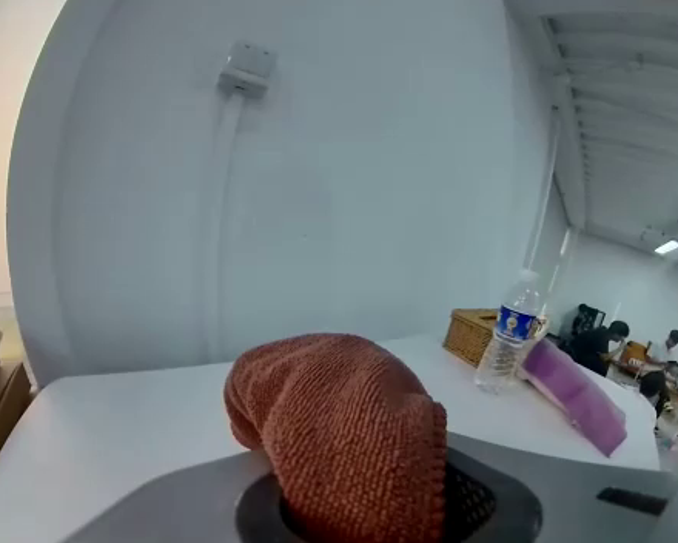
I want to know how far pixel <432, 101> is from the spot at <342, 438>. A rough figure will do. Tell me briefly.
Looks like 0.80 m.
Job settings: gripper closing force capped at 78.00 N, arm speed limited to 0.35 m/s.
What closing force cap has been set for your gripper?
78.00 N
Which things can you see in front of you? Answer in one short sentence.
I can see a brown textured cloth, a plastic bottle, a wicker basket, a purple item, a white table, a wall-mounted box and some people in the background.
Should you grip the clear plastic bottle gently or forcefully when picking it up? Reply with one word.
Gently
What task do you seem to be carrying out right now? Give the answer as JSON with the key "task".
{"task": "holding or moving a piece of fabric over a table"}
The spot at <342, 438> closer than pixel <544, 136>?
Yep
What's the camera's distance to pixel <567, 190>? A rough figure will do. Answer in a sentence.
Pixel <567, 190> sits about 2.17 m away.
